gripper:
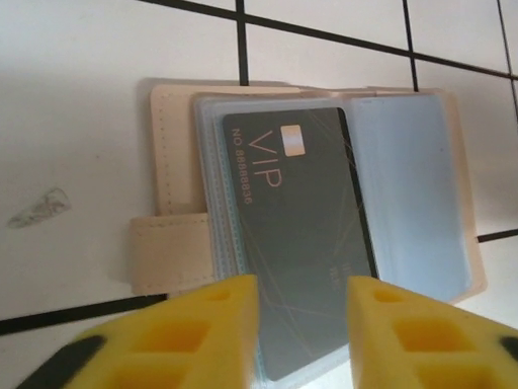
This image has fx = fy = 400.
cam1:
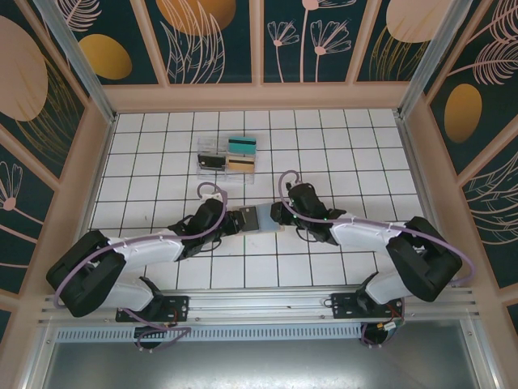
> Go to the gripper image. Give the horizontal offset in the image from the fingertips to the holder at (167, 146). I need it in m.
left by 0.044
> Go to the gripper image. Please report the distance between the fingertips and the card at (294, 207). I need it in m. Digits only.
0.052
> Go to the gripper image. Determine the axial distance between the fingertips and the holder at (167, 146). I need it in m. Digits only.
0.048
